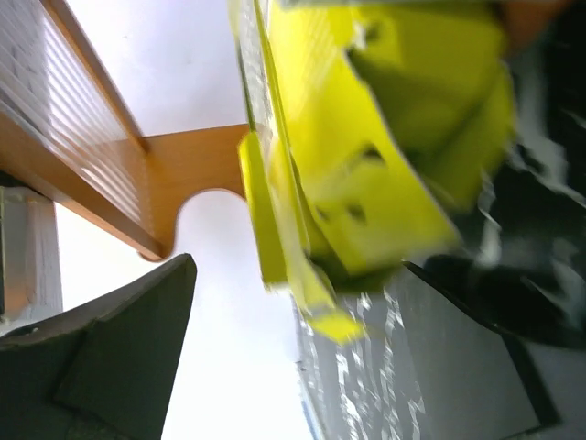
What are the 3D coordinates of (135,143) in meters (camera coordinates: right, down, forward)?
(-0.175, -0.087, 0.387)

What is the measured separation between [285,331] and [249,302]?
0.088m

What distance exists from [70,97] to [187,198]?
0.194 metres

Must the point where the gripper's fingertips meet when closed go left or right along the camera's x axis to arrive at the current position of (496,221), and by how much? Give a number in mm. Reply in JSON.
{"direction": "right", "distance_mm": 57}

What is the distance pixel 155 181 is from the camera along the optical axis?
410 mm

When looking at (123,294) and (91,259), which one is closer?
(123,294)

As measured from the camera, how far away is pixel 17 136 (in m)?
0.151

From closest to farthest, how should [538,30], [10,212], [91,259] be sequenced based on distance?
[538,30]
[10,212]
[91,259]

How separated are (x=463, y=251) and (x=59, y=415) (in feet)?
0.374

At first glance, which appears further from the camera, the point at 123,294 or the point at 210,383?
the point at 210,383

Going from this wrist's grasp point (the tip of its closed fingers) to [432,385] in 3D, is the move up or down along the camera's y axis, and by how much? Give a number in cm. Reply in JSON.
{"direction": "down", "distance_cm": 3.1}

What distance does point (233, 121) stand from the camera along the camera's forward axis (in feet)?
1.666

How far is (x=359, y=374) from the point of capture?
26.2 centimetres

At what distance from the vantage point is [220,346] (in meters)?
0.605

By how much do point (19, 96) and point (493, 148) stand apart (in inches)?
7.81

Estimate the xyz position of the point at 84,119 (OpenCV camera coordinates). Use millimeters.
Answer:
(-148, -73, 248)

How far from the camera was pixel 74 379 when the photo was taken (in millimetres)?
72

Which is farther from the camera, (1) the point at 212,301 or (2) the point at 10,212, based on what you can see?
(1) the point at 212,301

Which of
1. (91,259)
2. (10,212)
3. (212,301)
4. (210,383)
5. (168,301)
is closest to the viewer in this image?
(168,301)

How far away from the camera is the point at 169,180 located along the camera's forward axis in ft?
1.357

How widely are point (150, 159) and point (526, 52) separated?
40.4 centimetres

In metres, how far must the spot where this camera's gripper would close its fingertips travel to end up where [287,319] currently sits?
0.494

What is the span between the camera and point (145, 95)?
0.475 meters

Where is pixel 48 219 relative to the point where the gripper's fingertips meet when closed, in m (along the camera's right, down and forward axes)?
(-0.122, -0.022, 0.028)

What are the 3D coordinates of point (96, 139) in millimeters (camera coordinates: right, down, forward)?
(-149, -63, 265)

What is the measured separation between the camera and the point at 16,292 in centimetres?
14.0

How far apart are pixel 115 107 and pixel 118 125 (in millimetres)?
17
